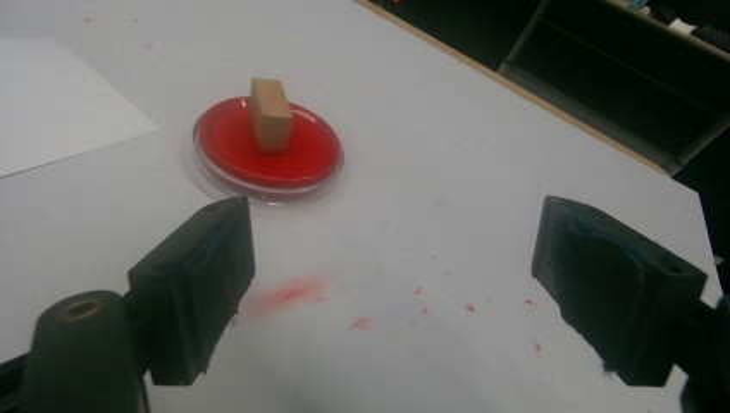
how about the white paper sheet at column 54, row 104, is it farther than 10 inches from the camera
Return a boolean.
false

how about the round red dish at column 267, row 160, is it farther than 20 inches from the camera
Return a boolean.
false

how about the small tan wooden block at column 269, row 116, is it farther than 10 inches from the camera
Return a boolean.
false

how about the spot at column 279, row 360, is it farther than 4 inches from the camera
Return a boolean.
true

